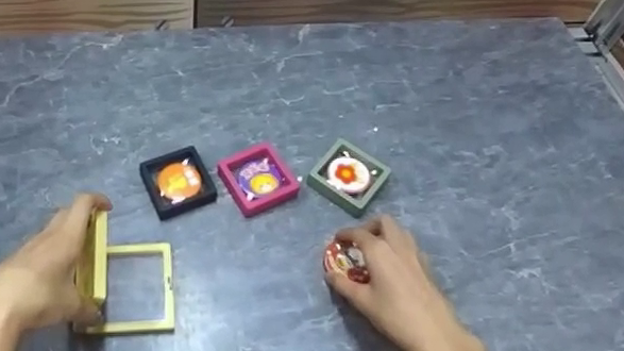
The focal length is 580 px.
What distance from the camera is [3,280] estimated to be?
401 millimetres

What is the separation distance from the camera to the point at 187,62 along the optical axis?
0.766 metres

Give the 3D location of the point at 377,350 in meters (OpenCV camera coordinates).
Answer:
(0.057, 0.166, 0.616)

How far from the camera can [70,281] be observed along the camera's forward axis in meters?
0.455

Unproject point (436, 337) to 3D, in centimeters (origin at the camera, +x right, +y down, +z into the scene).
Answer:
(9.3, 12.7, 52.3)

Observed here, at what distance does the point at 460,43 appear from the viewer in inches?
34.53

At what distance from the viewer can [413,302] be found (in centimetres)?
54.1

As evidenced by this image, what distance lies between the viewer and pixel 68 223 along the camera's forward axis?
1.552 ft

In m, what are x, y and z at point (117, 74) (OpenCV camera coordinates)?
(-0.256, -0.134, 0.734)

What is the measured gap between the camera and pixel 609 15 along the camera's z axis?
0.941 m

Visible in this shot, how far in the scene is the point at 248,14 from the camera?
806 millimetres

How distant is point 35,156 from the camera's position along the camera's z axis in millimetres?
643
